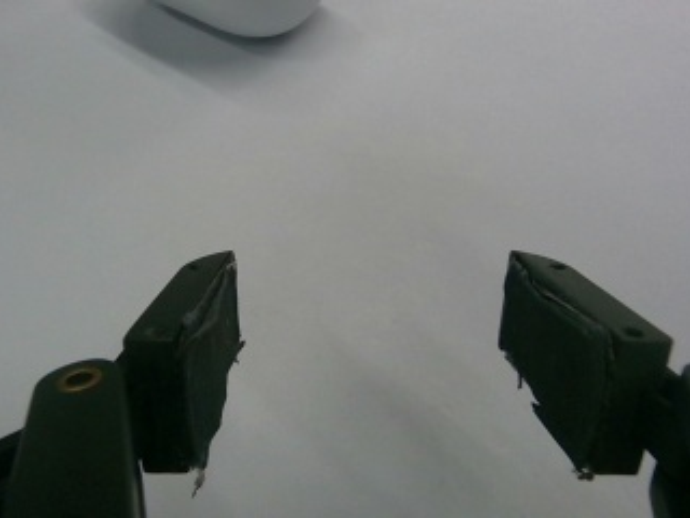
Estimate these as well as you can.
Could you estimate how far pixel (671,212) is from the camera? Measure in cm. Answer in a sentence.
In this image, the depth of pixel (671,212) is roughly 19.6 centimetres.

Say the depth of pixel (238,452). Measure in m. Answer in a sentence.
The distance between the lens and pixel (238,452) is 0.144 metres.

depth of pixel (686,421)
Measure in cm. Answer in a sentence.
From the viewpoint of this photo, pixel (686,421) is 6.3 centimetres away.

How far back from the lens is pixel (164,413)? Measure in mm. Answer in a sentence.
From where the picture was taken, pixel (164,413) is about 70 millimetres away.

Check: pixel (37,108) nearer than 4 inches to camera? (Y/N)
N

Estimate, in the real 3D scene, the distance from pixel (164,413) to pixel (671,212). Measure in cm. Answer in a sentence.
The estimated distance from pixel (671,212) to pixel (164,413) is 21.0 centimetres.

